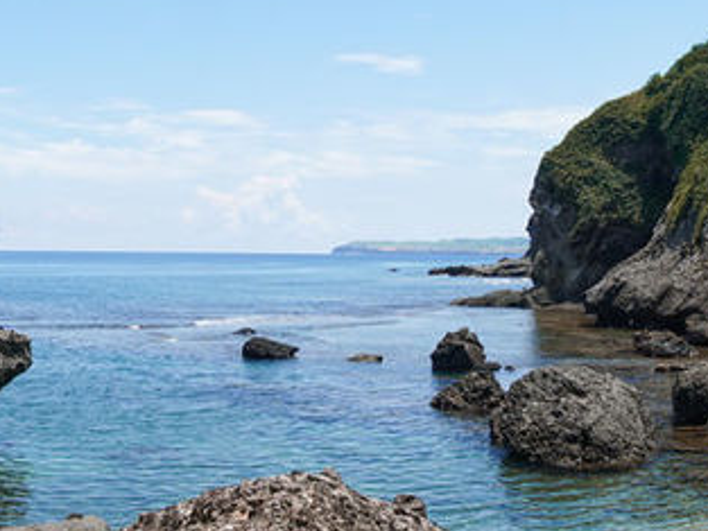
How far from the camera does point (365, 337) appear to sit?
183 feet

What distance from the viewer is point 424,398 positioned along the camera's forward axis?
33.4 meters

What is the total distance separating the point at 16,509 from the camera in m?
18.9

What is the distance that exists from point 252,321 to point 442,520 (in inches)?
1932

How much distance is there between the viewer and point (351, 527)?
26.9 ft

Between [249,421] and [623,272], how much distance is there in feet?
107

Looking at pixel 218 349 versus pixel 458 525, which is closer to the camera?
pixel 458 525

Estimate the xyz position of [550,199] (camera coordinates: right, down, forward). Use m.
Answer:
(9.97, -3.41, 80.99)

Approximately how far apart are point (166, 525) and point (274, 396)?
26.2m

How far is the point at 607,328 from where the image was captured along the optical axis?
56631 millimetres

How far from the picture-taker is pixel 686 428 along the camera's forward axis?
27546 millimetres

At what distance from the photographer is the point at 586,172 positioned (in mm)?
80347

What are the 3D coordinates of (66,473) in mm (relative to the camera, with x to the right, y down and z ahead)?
(-4281, 3101, 22241)

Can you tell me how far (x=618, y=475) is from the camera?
2218cm

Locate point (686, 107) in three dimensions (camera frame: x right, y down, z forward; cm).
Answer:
(1628, -790, 7871)

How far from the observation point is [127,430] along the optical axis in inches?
1092

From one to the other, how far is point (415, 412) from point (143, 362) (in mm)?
15249

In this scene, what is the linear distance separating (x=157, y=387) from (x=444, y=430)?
10571 millimetres

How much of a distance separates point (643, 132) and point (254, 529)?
248ft
